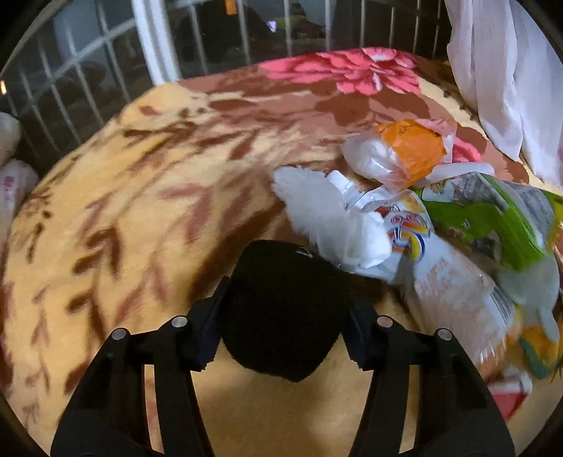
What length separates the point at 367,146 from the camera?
5.11 inches

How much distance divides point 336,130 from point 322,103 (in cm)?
7.2

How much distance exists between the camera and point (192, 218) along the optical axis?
0.157 meters

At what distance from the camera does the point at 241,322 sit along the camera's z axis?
8.6 cm

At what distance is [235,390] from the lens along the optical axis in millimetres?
94

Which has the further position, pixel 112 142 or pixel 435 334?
pixel 112 142

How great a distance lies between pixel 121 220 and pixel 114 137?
21.4 cm

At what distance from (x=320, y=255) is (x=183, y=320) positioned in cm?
6.8

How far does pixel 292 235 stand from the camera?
0.145m

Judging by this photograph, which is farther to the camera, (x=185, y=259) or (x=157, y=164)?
(x=157, y=164)

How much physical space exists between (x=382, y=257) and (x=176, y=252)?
5.19 inches

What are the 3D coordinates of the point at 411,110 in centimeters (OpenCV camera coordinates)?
(19.3, -17.7, 24.9)

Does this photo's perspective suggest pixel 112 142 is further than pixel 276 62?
No

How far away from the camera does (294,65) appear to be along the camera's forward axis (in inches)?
13.31

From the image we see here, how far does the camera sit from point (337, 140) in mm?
205

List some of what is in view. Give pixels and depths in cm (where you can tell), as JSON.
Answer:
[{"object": "yellow floral blanket", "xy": [140, 210], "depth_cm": 16.4}, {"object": "white tissue wad", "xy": [327, 214], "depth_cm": 10.3}, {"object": "white printed pouch", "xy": [422, 253], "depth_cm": 9.0}, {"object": "green snack bag", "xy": [493, 210]}, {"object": "orange-and-clear bag", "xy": [404, 150]}]

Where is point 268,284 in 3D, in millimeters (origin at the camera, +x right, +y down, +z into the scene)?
(-6, 23, 89)

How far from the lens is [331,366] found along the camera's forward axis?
0.102 m
